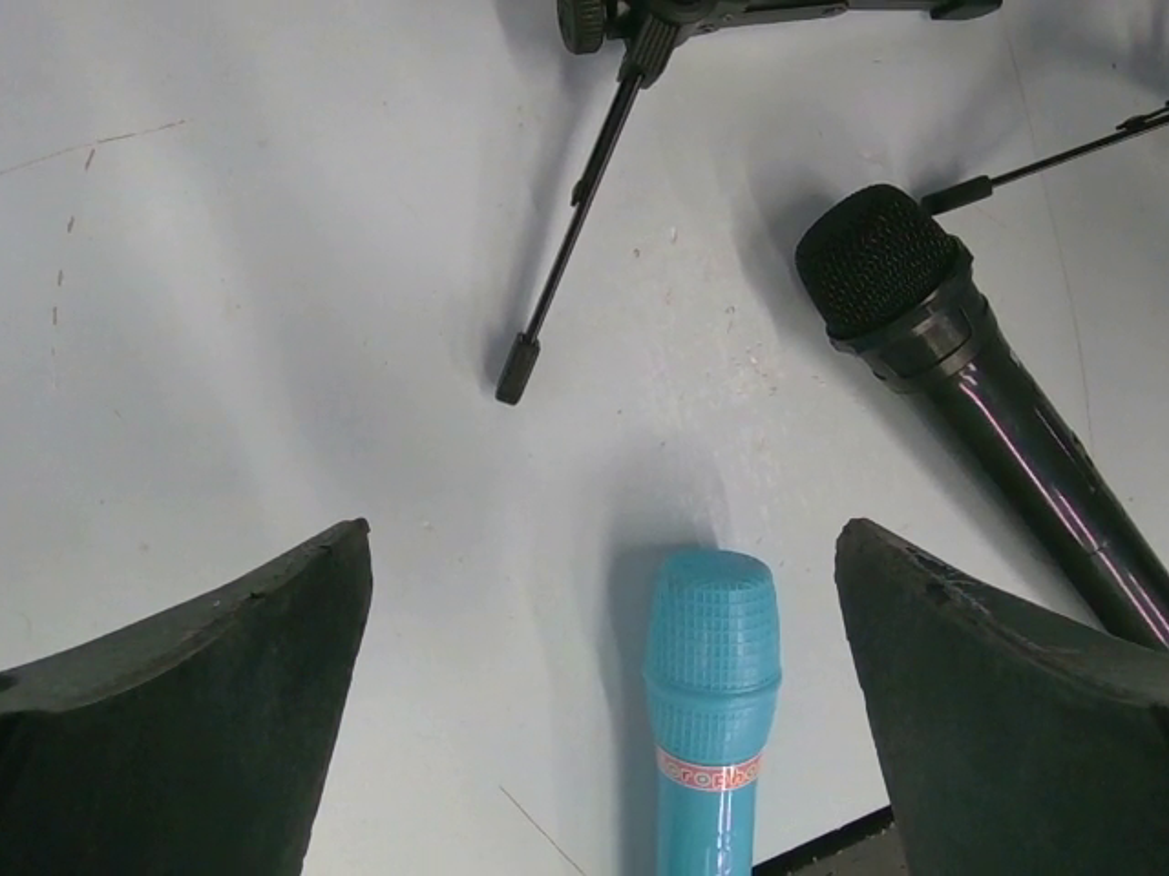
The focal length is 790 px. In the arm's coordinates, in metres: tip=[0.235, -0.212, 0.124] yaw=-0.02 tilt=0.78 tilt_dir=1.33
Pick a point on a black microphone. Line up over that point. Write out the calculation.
Black microphone: pixel (883, 265)
Where the gripper would land: (533, 456)
Error right in the image: about 0.102 m
Error up in the image: about 0.060 m
Image right, in the arm's axes = (cos(yaw), sin(yaw)) = (cos(-0.02), sin(-0.02)) = (1.000, -0.020)
Image up, in the arm's axes = (-sin(yaw), cos(yaw)) = (0.020, 1.000)
Move = error right * image right + error up * image up = 0.102 * (1.000, -0.020) + 0.060 * (0.020, 1.000) = (0.103, 0.058) m
Goal = tip + move = (0.235, -0.212) + (0.103, 0.058) = (0.338, -0.154) m
Distance to move = sqrt(0.103^2 + 0.058^2) = 0.118 m
Already lined up (within 0.02 m)? 0.118 >= 0.02, so no
